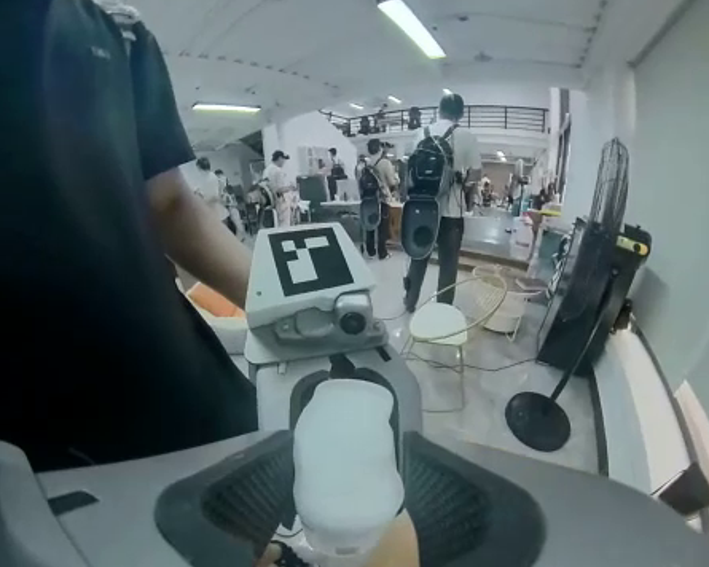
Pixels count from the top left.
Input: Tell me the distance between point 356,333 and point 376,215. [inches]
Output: around 141.8 inches
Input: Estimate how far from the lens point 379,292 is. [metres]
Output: around 2.698 metres
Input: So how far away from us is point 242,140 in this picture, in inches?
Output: around 201.8 inches
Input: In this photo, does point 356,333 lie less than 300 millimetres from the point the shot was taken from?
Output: yep
